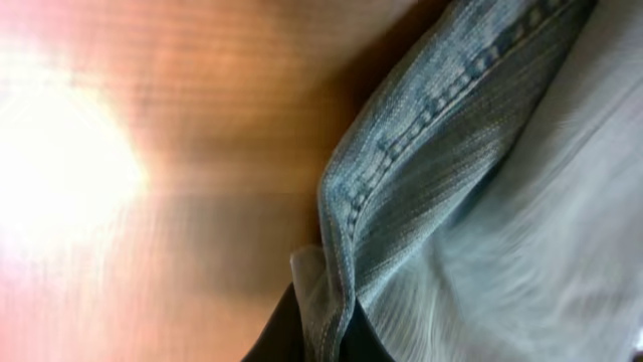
> Relative move from jaws to the stitched cuff at (377, 158)? Roughly is fine. Reply in plain English.
It's 2 cm to the right, 4 cm up and 1 cm forward.
